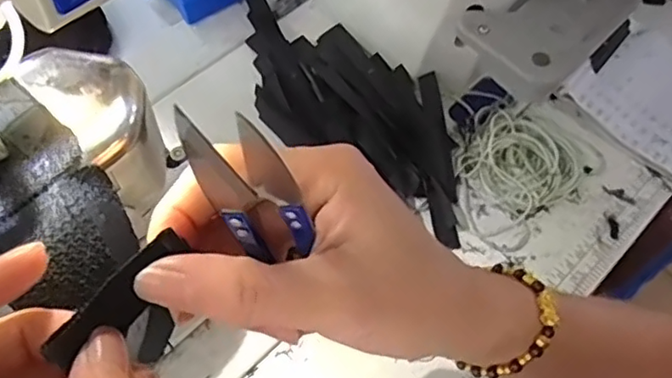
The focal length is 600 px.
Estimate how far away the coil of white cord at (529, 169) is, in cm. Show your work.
Opposite edges: (558, 125), (470, 231)
True span ≈ 9.7 cm
Span in pixels = sqrt((558 - 470)^2 + (231 - 125)^2) = 138 px
Distance = focal length * true span / span in pixels = 600 * 9.7 / 138 = 42.2 cm
